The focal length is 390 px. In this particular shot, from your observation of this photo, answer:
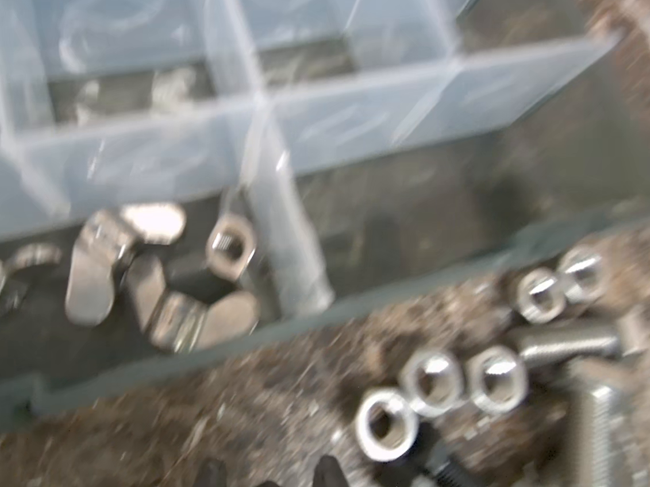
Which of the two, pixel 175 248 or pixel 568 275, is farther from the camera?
pixel 568 275

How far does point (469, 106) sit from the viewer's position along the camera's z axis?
0.18 metres

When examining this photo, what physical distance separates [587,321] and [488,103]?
0.320 ft

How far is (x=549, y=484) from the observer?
6.06 inches

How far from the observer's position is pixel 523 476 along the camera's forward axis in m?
0.17

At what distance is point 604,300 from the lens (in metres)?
0.21

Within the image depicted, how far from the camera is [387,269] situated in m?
0.18

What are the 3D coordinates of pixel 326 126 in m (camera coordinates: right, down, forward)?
(-0.001, -0.040, 0.146)

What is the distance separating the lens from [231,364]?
14.9 cm

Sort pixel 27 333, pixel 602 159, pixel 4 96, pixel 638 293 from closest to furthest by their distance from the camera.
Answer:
pixel 4 96 → pixel 27 333 → pixel 602 159 → pixel 638 293

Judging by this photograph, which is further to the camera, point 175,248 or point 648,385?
point 648,385

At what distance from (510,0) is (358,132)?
0.365ft

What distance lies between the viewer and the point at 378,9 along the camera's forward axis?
0.18 meters

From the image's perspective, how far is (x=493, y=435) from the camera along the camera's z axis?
174mm

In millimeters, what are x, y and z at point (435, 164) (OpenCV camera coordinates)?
(52, -36, 203)

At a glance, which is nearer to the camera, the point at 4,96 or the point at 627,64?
the point at 4,96

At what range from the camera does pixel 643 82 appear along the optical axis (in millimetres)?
265

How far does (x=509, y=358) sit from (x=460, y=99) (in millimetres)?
101

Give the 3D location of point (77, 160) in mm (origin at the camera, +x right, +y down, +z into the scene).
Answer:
(-74, -23, 107)

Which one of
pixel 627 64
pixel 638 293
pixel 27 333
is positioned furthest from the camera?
pixel 627 64

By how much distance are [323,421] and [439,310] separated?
0.230ft

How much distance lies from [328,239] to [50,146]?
0.11 m

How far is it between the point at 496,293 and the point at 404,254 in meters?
0.05
